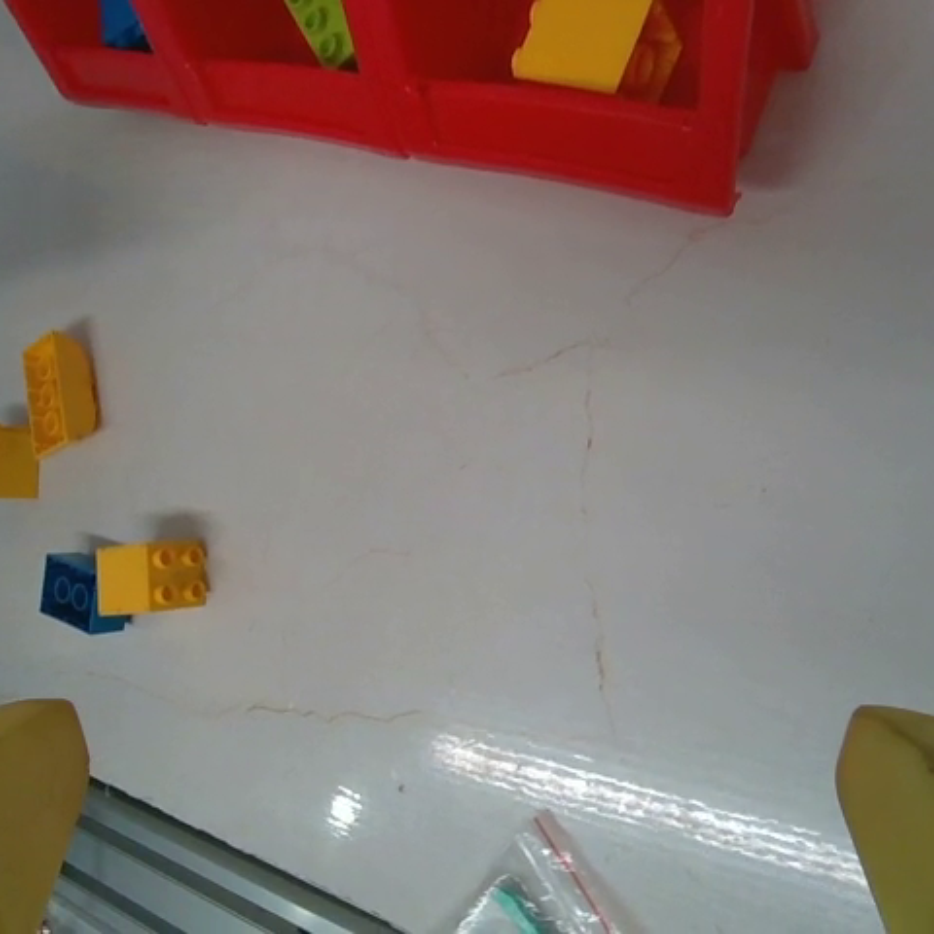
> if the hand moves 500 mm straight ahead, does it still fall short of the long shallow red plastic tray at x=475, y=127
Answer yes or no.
No.
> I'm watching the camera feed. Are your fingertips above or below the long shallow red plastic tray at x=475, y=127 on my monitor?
Below.
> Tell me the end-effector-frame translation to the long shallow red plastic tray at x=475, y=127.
Right: 4 mm; up: 59 mm; forward: 205 mm.
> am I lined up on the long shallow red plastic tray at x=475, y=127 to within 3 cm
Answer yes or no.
No.
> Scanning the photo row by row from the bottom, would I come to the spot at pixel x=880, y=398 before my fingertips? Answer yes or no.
No.
